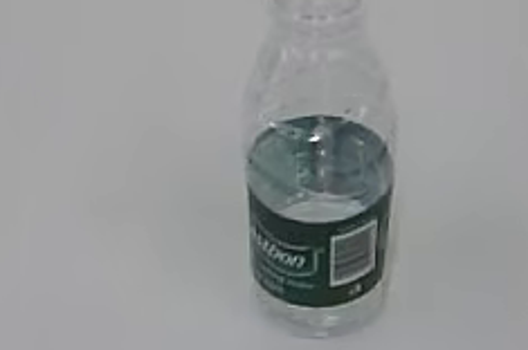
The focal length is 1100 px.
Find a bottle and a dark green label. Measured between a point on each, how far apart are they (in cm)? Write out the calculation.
Bottle: pixel (317, 99), depth ≈ 38.2 cm
Dark green label: pixel (306, 263), depth ≈ 42.5 cm
Gap in the image plane ≈ 5.7 cm
Depth gap = 42.5 − 38.2 = 4.3 cm
Straight-line distance = √(gap in the image plane² + depth gap²) = √(5.7² + 4.3²) = 7.1 cm
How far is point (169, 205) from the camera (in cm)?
52.0
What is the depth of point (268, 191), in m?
0.403
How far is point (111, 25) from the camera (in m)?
0.606
